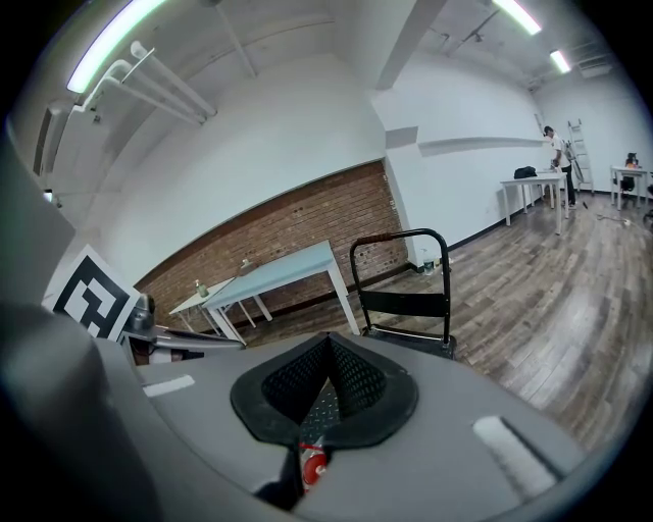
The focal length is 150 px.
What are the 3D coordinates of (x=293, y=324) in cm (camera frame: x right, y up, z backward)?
(-41.1, -76.9, -165.4)

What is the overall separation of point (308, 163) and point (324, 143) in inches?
11.05

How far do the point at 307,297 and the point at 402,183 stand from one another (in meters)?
1.720

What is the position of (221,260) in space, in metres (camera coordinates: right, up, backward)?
(-1.377, -0.032, -1.735)

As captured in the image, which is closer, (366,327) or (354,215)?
(366,327)

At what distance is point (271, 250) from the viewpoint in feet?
5.679

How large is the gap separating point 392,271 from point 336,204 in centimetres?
107.3

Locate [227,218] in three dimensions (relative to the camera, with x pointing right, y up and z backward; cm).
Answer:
(-116.0, 44.8, -152.6)

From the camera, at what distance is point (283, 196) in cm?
158.8

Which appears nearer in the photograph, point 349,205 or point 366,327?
point 366,327

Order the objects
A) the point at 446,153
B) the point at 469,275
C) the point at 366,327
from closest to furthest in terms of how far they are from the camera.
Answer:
1. the point at 366,327
2. the point at 469,275
3. the point at 446,153

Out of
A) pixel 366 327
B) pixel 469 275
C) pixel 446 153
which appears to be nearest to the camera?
pixel 366 327

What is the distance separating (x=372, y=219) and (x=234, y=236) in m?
1.662

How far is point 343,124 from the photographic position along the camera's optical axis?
1.317m

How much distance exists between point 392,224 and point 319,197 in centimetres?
90.0

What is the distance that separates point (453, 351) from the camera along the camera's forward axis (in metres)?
0.592

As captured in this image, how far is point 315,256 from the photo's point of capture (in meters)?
1.195

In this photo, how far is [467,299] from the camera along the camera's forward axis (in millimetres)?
1001

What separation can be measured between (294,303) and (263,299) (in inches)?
16.14

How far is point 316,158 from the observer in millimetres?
1410

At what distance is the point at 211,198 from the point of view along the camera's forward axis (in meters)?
1.458

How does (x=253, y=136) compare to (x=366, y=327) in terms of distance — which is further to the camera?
(x=253, y=136)

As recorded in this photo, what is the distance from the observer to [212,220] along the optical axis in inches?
59.93
